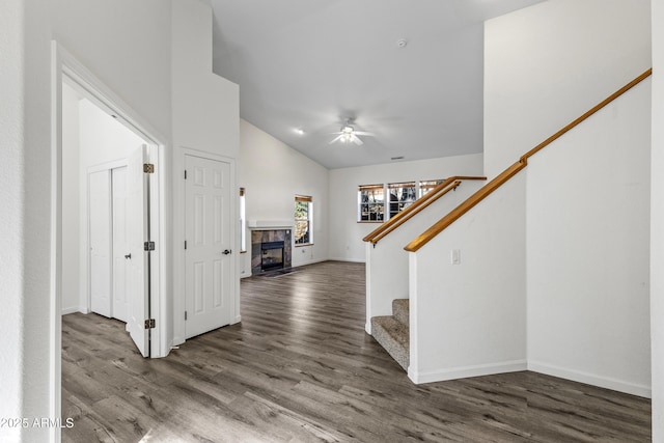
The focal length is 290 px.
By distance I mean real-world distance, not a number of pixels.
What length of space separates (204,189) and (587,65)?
394cm

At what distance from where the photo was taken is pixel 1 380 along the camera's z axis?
1.04 meters

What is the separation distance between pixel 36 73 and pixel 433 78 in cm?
461

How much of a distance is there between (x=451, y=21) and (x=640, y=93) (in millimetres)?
2138

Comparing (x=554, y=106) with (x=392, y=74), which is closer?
(x=554, y=106)

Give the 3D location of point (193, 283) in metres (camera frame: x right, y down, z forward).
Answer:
(-1.48, 0.66, 3.10)

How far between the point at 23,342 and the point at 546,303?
315 centimetres

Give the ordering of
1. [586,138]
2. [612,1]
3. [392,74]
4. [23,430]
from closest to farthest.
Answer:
[23,430] < [586,138] < [612,1] < [392,74]

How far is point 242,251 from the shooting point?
21.0 ft

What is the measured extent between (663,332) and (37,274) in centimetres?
263

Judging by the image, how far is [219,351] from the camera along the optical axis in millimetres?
2799

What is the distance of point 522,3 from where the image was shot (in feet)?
9.46

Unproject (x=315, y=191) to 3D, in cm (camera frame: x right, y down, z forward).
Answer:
(-49, -92, 885)

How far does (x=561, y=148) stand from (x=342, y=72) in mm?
3228

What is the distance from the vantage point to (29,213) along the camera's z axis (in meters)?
1.11

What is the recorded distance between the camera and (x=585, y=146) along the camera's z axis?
2.18 metres

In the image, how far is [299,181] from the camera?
8211 mm

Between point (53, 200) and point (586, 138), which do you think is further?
point (586, 138)

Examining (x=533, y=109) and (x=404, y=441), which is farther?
(x=533, y=109)

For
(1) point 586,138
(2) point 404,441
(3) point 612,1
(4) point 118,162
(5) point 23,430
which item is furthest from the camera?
(4) point 118,162

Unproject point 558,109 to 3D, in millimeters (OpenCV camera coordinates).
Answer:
(2145, -1060, 2752)

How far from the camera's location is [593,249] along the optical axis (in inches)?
85.8

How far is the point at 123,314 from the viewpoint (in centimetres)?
356
